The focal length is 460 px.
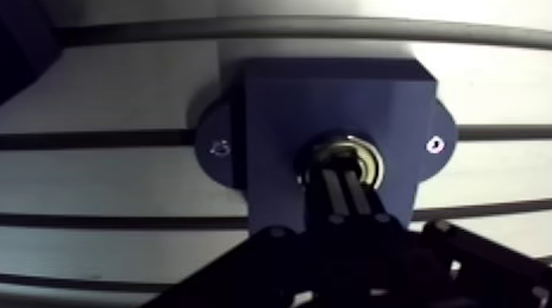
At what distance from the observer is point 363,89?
0.169 meters

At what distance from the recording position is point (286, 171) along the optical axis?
18.4 centimetres

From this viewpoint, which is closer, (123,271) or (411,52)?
(411,52)

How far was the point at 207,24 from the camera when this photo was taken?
18.2 centimetres

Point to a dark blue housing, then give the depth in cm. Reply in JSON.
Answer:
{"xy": [339, 107], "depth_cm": 17.2}

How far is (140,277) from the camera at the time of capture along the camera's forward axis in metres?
0.247

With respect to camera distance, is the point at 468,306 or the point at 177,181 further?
the point at 177,181

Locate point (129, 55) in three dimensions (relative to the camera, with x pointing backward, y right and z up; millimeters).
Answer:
(-180, -61, 41)

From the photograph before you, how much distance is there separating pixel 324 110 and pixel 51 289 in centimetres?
20.6

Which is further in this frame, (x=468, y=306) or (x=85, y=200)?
(x=85, y=200)

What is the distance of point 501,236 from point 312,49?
0.167 m

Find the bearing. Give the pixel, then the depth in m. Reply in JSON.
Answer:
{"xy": [364, 157], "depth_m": 0.176}

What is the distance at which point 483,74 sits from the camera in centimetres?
19.4

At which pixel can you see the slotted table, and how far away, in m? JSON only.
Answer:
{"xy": [541, 58], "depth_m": 0.191}

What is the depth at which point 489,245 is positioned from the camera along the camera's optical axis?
0.123 m

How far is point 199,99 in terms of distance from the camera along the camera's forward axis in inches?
7.58

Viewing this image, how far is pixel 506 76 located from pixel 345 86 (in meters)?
0.089

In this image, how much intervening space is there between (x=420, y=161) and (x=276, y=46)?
0.076m

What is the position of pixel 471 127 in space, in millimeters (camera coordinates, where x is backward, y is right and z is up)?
(-215, 99, 13)

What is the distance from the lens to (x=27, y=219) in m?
0.226
